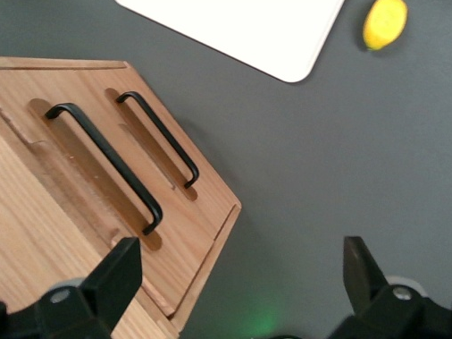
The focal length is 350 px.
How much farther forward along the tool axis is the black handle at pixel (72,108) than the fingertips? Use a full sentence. The approach depth from the fingertips to the black handle at pixel (72,108) is about 8.2 in.
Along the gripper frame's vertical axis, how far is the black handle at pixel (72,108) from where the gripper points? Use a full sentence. For the arm to point straight at the black handle at pixel (72,108), its up/down shift in the end effector's frame is 1.7 in up.
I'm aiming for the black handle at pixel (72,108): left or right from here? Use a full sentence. Measured against the claw, the black handle at pixel (72,108) lies left.
